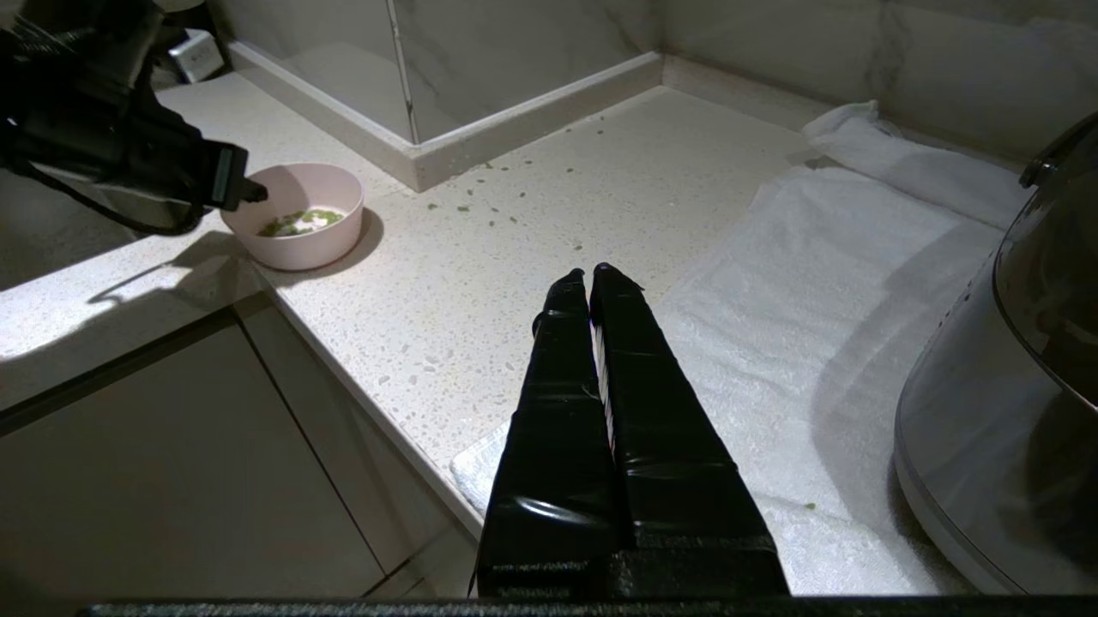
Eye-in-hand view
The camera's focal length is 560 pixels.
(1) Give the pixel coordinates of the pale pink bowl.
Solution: 295,243
